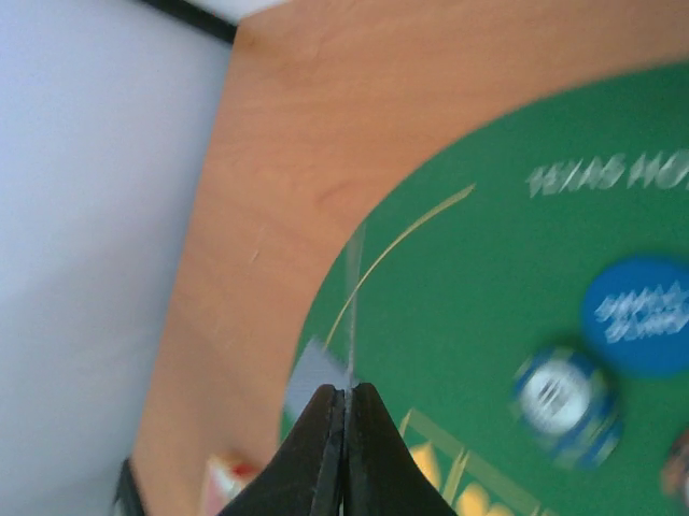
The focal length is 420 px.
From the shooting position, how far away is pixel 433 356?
257 millimetres

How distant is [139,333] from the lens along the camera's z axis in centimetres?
67.5

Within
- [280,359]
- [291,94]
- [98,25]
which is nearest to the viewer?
[280,359]

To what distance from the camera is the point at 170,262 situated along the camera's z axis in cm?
67.2

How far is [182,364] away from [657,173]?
1.832 feet

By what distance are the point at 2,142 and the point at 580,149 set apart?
0.623 metres

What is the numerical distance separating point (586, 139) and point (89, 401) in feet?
2.462

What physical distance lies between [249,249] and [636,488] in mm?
384

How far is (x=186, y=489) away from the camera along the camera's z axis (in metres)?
0.504

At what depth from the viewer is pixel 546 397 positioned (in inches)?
7.47

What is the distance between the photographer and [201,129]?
641 mm

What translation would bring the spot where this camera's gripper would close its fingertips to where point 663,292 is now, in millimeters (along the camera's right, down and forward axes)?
(128, -19, 74)

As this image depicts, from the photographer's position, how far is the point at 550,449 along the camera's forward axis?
7.77 inches

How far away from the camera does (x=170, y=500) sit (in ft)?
1.754

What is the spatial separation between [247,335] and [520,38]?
355 millimetres

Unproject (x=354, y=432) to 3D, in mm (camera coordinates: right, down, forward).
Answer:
(2, 30, 73)

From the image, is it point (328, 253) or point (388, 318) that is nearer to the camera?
point (388, 318)

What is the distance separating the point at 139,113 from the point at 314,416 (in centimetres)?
63.0

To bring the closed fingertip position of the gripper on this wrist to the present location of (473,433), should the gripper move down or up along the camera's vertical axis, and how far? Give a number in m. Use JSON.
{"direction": "down", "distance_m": 0.063}

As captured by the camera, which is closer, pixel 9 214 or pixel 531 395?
pixel 531 395

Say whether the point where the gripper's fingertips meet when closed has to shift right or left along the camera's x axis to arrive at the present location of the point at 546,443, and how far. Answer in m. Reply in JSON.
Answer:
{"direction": "right", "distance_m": 0.094}

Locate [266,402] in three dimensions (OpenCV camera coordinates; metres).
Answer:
(-0.074, 0.137, 0.397)

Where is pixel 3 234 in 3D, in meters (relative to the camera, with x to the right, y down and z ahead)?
(-0.440, -0.029, 0.537)

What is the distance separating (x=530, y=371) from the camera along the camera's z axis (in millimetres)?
197

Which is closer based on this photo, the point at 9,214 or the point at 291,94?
the point at 291,94

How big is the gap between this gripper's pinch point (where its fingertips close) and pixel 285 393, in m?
0.283

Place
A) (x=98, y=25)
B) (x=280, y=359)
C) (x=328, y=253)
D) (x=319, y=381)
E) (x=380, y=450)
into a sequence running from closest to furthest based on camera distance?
(x=380, y=450), (x=319, y=381), (x=328, y=253), (x=280, y=359), (x=98, y=25)
